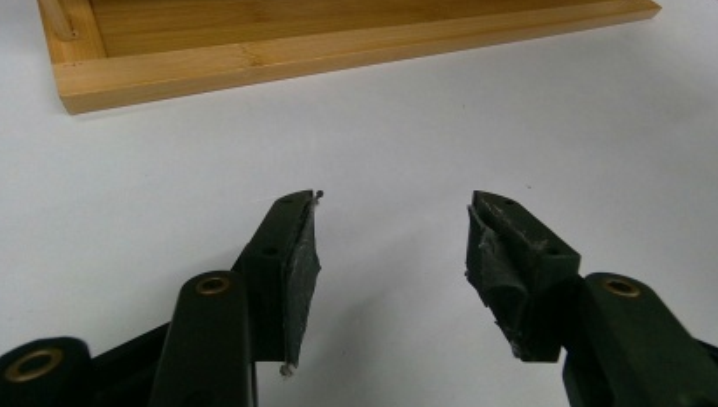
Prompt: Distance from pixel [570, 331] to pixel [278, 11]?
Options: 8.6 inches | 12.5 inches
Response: 8.6 inches

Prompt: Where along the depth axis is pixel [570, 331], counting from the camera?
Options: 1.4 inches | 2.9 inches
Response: 2.9 inches

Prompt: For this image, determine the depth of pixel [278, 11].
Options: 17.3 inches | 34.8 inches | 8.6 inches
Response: 8.6 inches

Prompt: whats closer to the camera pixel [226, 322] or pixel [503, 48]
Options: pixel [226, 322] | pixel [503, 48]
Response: pixel [226, 322]

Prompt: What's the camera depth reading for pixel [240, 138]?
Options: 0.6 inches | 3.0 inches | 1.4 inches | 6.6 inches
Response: 6.6 inches

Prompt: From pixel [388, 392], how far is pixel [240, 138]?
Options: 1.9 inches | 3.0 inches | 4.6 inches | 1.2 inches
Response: 4.6 inches

